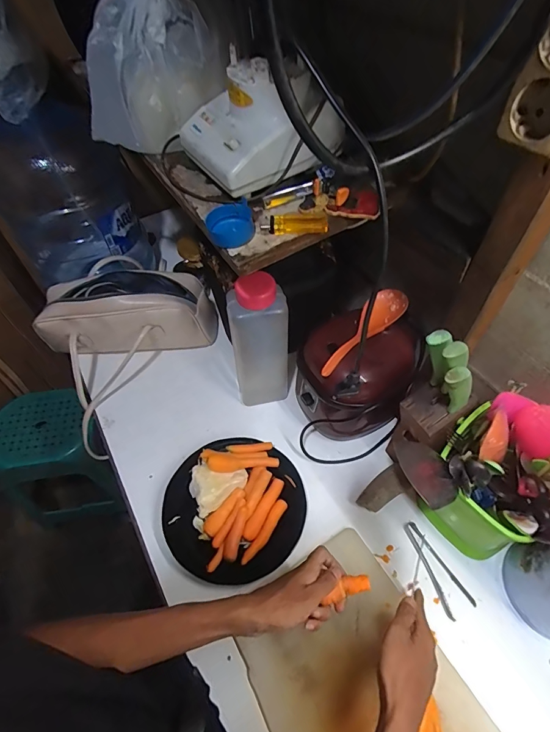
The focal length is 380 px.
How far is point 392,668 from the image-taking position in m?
0.406

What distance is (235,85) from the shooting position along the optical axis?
0.452 m

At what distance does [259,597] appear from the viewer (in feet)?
1.347

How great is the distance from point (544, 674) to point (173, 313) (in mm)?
805

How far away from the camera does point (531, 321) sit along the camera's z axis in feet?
1.529

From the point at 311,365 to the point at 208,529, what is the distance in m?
0.309

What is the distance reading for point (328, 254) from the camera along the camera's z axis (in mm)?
662

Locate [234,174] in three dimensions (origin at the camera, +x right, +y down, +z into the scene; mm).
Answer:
(-49, -231, 454)

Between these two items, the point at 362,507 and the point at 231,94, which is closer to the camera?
the point at 231,94

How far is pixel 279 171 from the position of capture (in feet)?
1.582

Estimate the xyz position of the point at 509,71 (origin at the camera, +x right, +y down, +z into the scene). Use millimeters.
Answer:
(135, -170, 216)

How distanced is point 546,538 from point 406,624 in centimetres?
19.0

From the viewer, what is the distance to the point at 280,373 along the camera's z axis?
0.688m

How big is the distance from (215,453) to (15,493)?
3.957 ft

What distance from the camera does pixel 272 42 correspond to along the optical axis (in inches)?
6.32

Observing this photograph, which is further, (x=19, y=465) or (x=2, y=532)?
(x=2, y=532)

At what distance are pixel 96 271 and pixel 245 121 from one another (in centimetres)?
50.6

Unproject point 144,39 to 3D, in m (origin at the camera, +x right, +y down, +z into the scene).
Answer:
(-0.165, -0.413, 0.475)

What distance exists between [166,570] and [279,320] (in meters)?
0.422

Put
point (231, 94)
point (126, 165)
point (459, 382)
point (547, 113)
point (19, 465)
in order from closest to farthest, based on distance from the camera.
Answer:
point (547, 113) < point (459, 382) < point (231, 94) < point (126, 165) < point (19, 465)

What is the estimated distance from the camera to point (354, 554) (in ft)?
1.941

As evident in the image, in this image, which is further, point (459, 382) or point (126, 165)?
point (126, 165)

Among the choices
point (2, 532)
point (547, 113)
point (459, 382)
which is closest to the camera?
point (547, 113)
